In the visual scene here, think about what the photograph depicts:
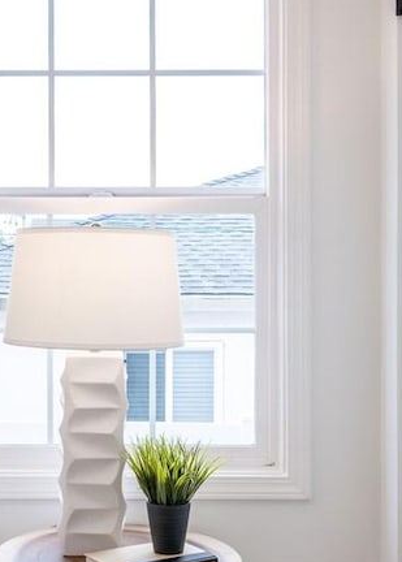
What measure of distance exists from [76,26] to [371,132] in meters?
0.86

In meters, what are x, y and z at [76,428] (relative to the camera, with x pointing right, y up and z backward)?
(-0.28, -0.33, -1.92)

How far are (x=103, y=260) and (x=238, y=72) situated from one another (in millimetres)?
853

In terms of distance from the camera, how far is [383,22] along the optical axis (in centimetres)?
237

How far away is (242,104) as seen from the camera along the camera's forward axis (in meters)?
2.46

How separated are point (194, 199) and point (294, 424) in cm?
67

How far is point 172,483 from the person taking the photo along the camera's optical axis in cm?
189

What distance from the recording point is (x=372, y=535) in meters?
2.36

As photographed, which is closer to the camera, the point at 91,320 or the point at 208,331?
the point at 91,320

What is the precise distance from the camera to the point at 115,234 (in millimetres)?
1875

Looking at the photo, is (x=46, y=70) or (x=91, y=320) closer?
(x=91, y=320)

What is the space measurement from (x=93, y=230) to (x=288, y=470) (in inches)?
35.9

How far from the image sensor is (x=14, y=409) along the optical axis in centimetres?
239

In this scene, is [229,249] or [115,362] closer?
[115,362]

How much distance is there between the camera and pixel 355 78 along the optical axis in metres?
2.38

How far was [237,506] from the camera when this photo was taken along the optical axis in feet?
7.70

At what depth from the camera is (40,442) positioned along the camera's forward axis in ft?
7.85

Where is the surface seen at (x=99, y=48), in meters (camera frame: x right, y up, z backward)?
(-0.28, 0.65, -2.44)

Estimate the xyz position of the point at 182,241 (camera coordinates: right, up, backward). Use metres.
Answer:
(-0.05, 0.11, -2.44)

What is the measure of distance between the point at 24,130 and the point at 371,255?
1.01 m

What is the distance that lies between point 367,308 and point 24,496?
1.05m
